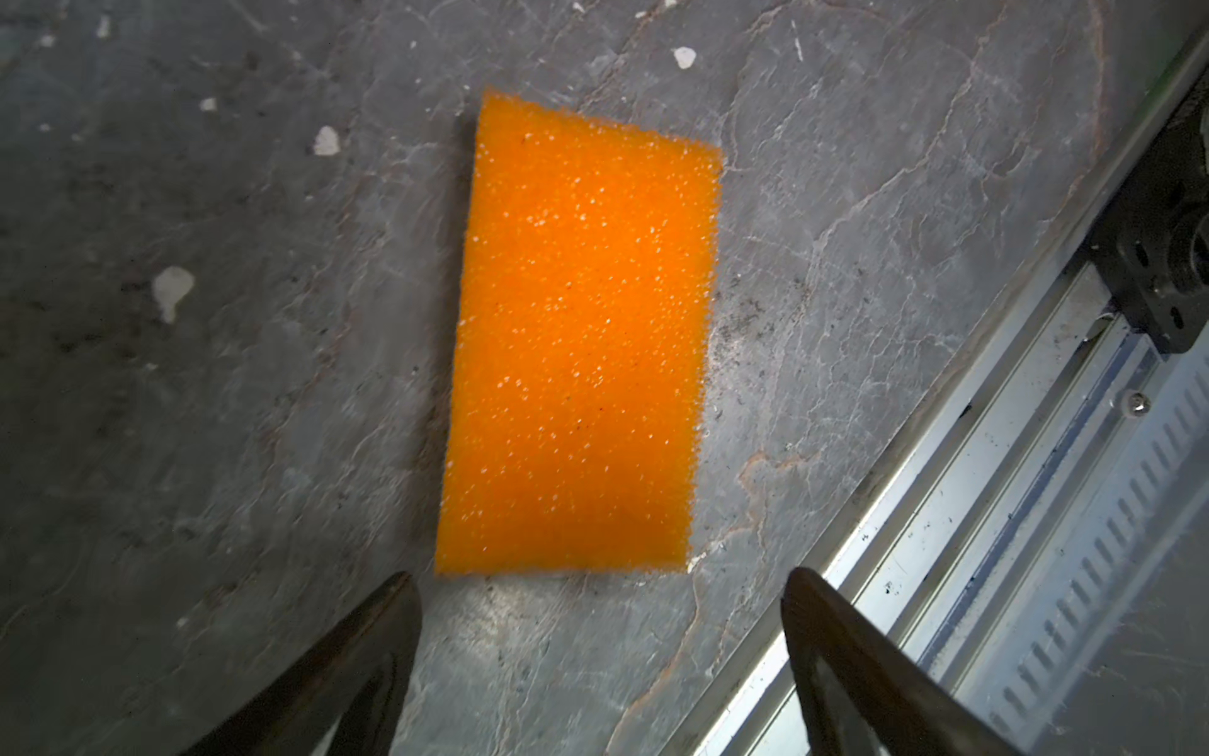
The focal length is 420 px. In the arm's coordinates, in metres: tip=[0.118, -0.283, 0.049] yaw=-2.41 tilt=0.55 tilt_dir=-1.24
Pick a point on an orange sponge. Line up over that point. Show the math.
Orange sponge: pixel (580, 341)
Where the gripper would land: (583, 565)
Offset right in the image ≈ -0.001 m
Offset up in the image ≈ 0.056 m
Image right, in the arm's axes = (cos(yaw), sin(yaw)) = (cos(-2.41), sin(-2.41)) = (-0.744, -0.668)
Image up, in the arm's axes = (-sin(yaw), cos(yaw)) = (0.668, -0.744)
Move = offset right · image right + offset up · image up = -0.001 · (-0.744, -0.668) + 0.056 · (0.668, -0.744) = (0.038, -0.041) m
New position = tip + move = (0.118, -0.283) + (0.038, -0.041) = (0.156, -0.324) m
Distance to move = √(0.038² + (-0.041)²) = 0.056 m
Lined up to begin with (within 0.02 m)? 0.056 ≥ 0.02, so no
